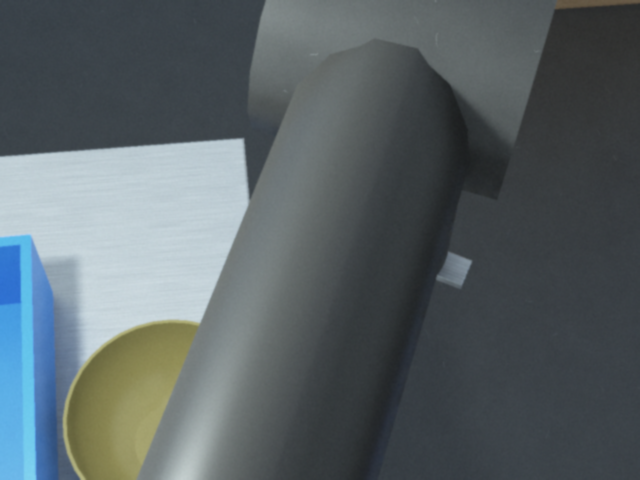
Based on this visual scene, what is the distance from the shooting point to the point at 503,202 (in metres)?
2.270

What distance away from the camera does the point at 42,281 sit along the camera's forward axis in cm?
113.9

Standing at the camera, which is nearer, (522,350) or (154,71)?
(522,350)

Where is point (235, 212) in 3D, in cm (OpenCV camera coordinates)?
(-8.3, -2.7, 124.9)

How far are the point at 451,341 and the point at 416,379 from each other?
0.093 m

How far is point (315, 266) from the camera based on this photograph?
422 millimetres

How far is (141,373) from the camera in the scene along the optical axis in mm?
1145

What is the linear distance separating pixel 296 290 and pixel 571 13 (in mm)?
2159

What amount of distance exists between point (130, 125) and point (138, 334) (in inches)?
49.34

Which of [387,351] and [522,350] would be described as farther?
[522,350]

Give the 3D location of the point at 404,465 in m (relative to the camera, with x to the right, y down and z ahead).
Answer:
(0.136, 0.363, 2.043)

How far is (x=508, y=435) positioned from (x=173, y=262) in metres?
1.005

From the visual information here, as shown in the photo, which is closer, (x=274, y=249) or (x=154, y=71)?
(x=274, y=249)

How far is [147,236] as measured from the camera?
1235 mm

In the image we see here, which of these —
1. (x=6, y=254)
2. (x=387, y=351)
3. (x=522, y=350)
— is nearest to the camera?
(x=387, y=351)

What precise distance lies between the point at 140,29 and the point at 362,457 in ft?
6.903

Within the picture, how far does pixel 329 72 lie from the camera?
0.478 m

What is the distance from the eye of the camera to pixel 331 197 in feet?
1.438

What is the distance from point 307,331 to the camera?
408 millimetres

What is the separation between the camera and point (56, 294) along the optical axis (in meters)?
1.204

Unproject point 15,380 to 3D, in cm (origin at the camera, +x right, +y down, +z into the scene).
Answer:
(-27.8, 12.8, 115.8)

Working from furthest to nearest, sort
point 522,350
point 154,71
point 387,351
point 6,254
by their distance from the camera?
point 154,71, point 522,350, point 6,254, point 387,351

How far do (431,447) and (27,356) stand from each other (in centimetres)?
112.4
